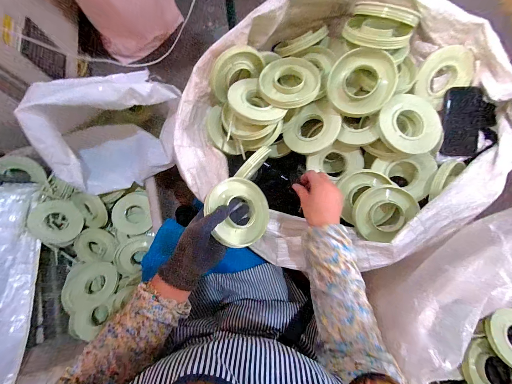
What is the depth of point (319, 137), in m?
0.496
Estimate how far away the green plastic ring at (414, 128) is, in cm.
45.2
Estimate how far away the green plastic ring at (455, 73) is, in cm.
50.4
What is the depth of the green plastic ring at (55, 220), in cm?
68.2
